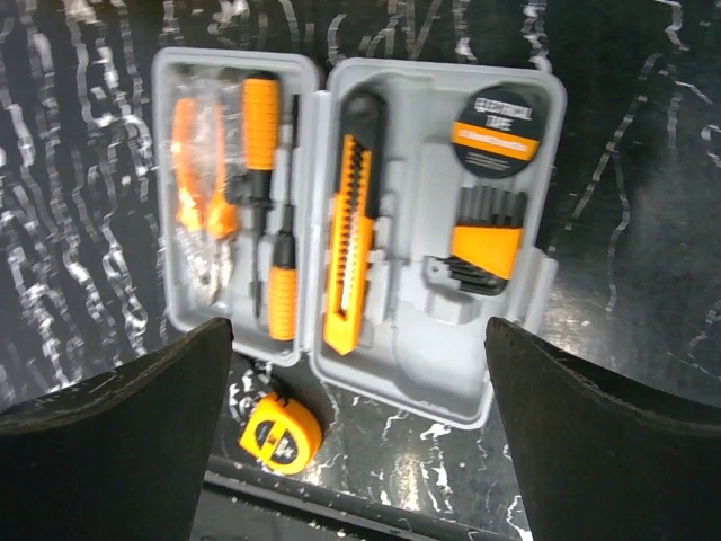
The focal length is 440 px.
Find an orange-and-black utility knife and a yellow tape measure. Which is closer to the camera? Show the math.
Orange-and-black utility knife: pixel (356, 200), depth ≈ 25.9 cm
Yellow tape measure: pixel (282, 434), depth ≈ 33.9 cm
Depths: 25.9 < 33.9
Closer to the camera: orange-and-black utility knife
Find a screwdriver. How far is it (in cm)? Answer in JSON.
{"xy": [284, 271], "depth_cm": 29.0}
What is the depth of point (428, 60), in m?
0.240
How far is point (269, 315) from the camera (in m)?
0.307
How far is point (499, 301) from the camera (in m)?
0.252
